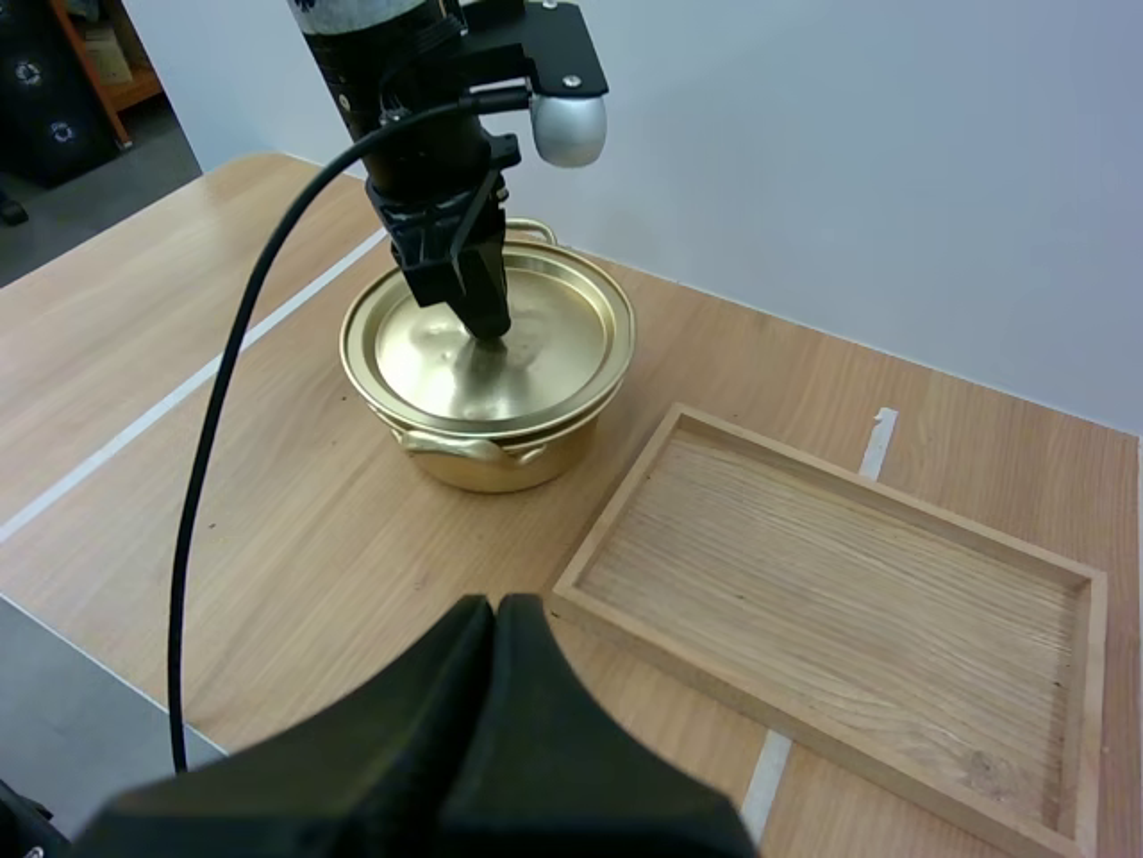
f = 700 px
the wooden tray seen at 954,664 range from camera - 14 inches
